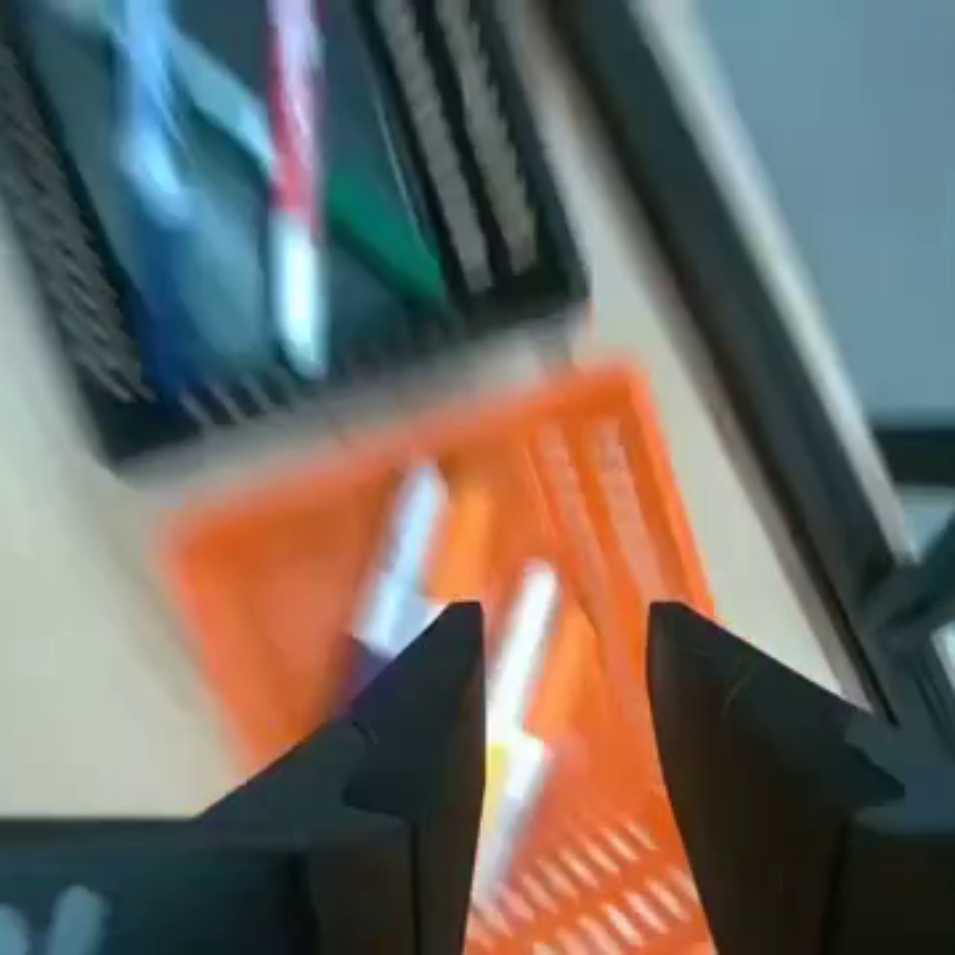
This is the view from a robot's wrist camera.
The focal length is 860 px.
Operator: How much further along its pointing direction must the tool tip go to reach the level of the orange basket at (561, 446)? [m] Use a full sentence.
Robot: Moving straight along its axis, the tool tip reaches the level of the orange basket at (561, 446) after 0.129 metres.
